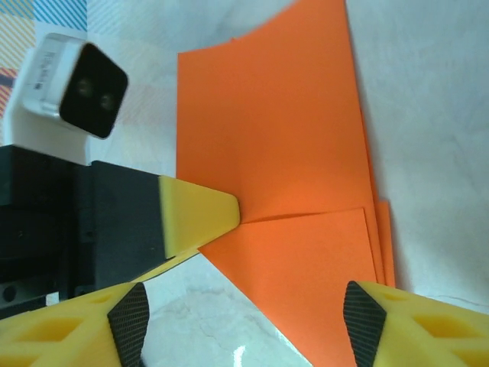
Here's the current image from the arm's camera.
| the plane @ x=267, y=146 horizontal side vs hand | Right. |
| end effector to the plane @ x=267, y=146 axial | 7 centimetres. |
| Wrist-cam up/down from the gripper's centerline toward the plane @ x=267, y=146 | Up. |
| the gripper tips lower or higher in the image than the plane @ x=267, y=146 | Lower. |
